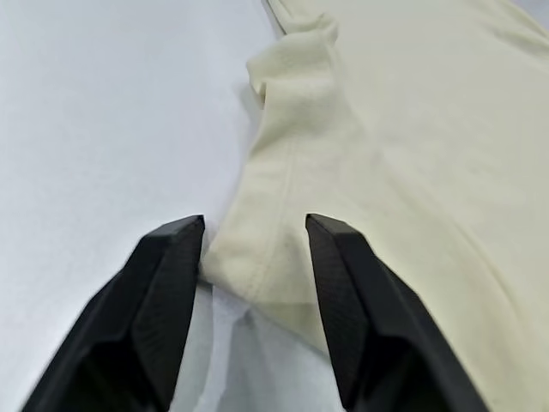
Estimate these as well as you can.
(1) Depth estimate for the point at column 508, row 316, please. (Unit: cm) Return JSON.
Solution: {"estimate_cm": 11.9}
(2) From where the camera is, is the point at column 284, row 305 the more distant one compared to the point at column 479, row 288? Return JSON.
Solution: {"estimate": false}
(3) Who is nearer to the camera, the point at column 136, row 152 or the point at column 239, row 117? Return JSON.
Solution: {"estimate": "point at column 136, row 152"}
(4) Which is more close to camera, the point at column 344, row 260 or the point at column 101, row 182? Return JSON.
Solution: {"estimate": "point at column 344, row 260"}
(5) How distant is the point at column 284, row 305 from the point at column 479, row 288 (cm)? Return JSON.
Solution: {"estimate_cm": 9.8}
(6) Next, the distance between the point at column 136, row 152 and the point at column 101, row 182. (Unit: cm) Return JSON.
Solution: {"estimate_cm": 2.0}
